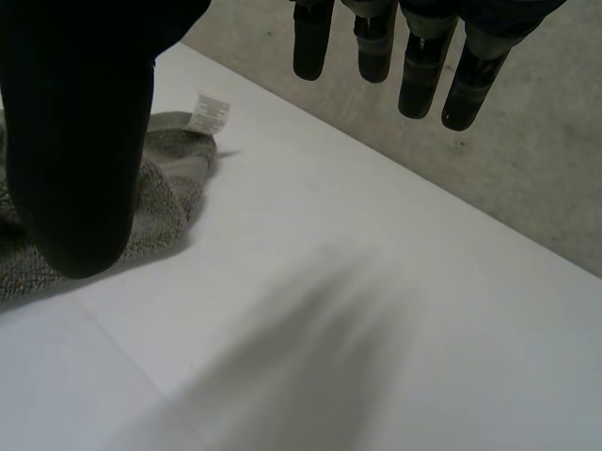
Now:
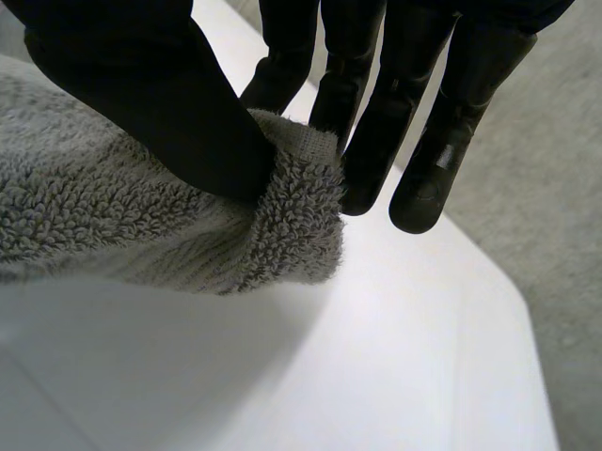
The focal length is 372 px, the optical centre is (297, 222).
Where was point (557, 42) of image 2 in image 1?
out of view
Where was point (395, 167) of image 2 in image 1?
[529, 240]
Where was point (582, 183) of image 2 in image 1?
out of view
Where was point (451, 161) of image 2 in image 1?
moved
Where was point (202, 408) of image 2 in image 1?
out of view
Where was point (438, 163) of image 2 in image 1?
moved
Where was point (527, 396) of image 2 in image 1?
out of view
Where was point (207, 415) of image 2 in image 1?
out of view
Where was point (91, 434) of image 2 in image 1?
out of view
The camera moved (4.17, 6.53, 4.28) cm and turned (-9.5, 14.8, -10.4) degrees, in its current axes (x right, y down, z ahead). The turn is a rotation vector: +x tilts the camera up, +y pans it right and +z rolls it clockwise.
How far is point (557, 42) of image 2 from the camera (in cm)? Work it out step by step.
Same point in image 1: out of view, so can't triangulate
Depth ≈ 46.3 cm
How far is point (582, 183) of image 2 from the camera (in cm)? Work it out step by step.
Same point in image 1: out of view, so can't triangulate
Depth ≈ 50.2 cm
